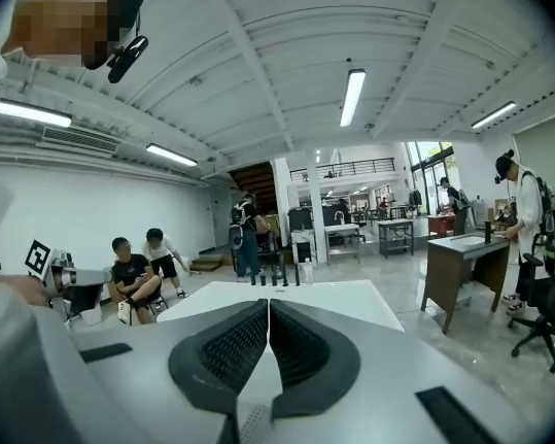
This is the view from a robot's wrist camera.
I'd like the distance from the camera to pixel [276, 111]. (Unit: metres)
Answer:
2.138m
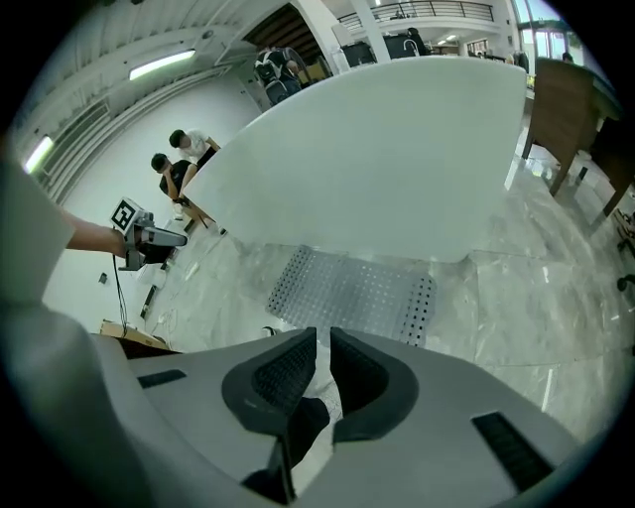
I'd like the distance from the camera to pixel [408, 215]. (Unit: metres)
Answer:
0.362m
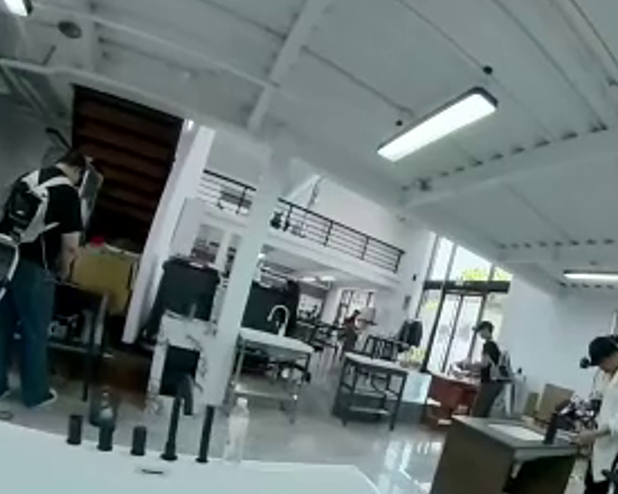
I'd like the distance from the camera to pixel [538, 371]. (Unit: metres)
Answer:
3.908m
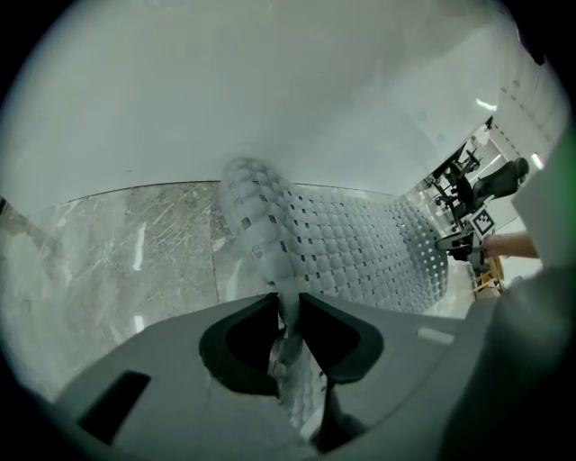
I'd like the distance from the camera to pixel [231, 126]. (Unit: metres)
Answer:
0.140m
